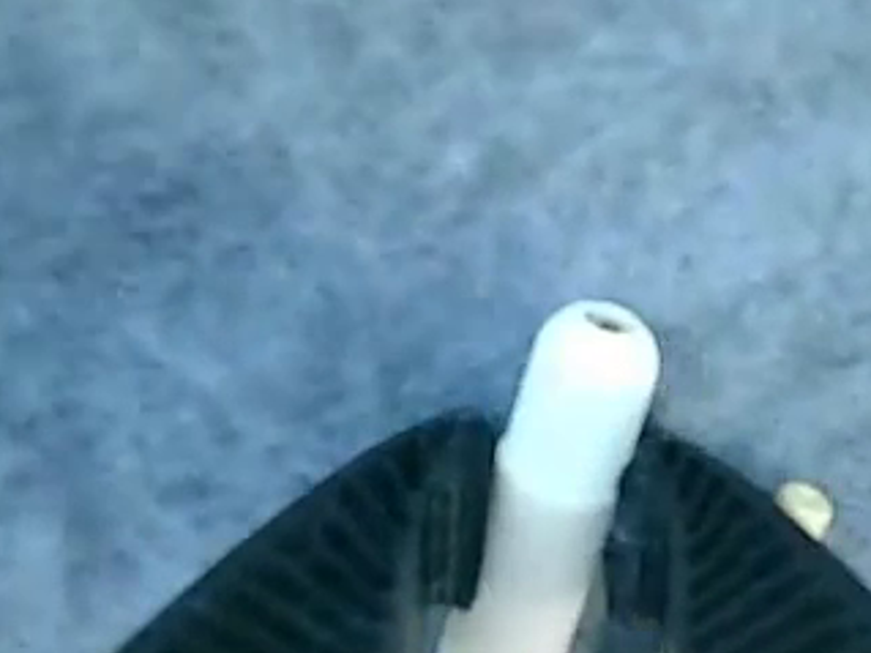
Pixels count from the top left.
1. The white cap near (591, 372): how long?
about 0.8 in
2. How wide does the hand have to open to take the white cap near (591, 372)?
about 0.5 in
